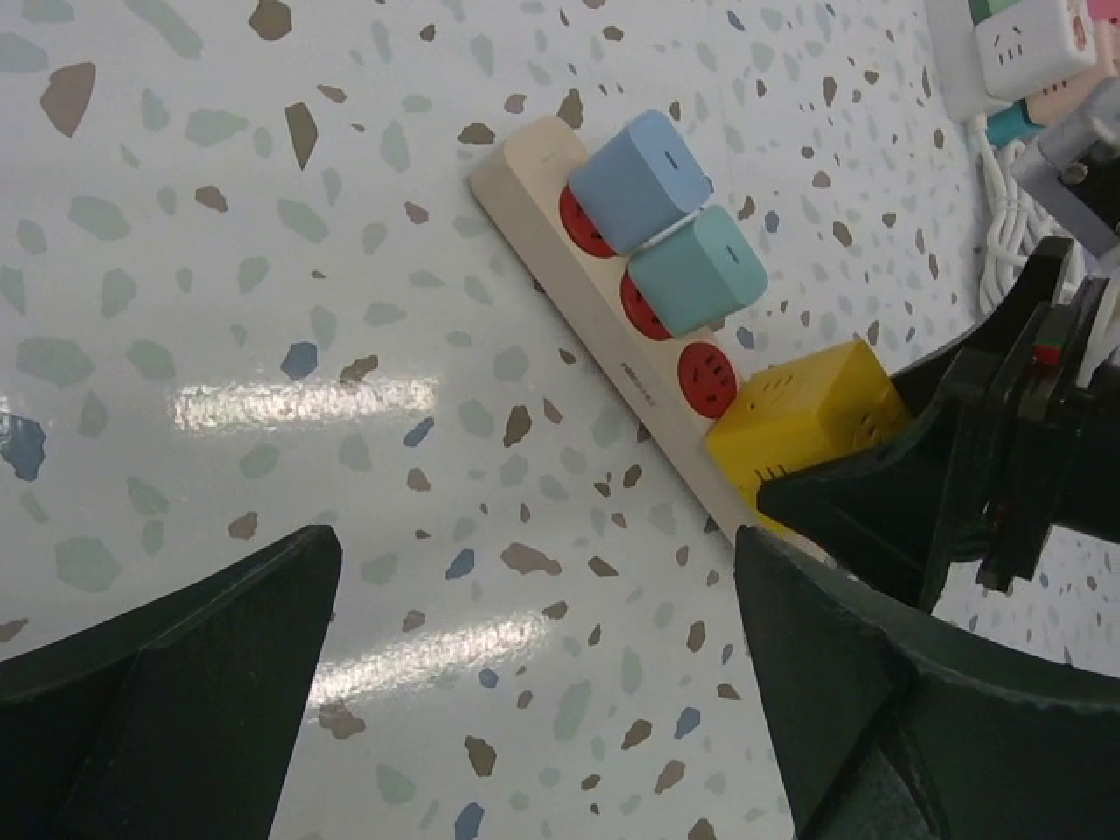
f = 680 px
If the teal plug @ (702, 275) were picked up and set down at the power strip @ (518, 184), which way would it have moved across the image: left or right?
left
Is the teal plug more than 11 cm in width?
no
